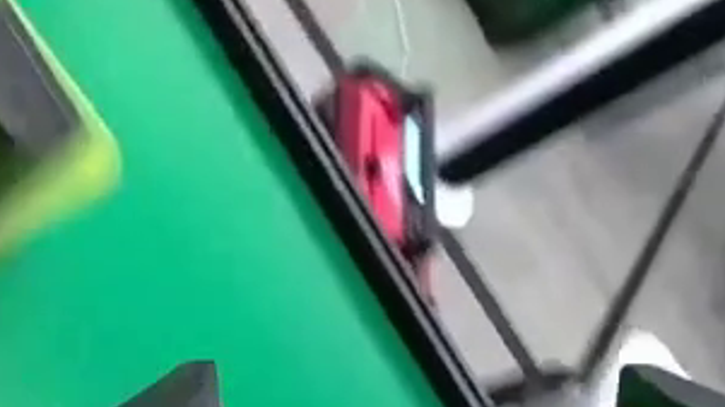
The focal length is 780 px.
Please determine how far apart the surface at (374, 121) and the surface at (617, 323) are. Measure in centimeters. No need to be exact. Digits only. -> 166
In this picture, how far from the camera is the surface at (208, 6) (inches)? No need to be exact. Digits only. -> 18
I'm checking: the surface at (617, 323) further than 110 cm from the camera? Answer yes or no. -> yes
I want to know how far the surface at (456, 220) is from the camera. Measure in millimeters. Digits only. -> 2253
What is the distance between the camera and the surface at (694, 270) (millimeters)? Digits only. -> 3459
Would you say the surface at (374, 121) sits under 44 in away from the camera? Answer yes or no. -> no
